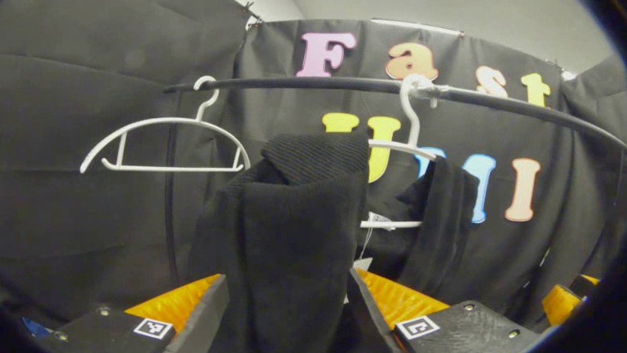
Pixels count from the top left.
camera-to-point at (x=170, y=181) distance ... 47.8 cm
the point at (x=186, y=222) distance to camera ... 100.7 cm
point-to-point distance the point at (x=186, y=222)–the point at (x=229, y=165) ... 39.1 cm
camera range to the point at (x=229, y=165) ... 111.1 cm
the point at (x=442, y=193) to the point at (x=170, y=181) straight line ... 53.9 cm
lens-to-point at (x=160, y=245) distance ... 86.7 cm
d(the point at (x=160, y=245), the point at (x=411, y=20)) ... 348.9 cm
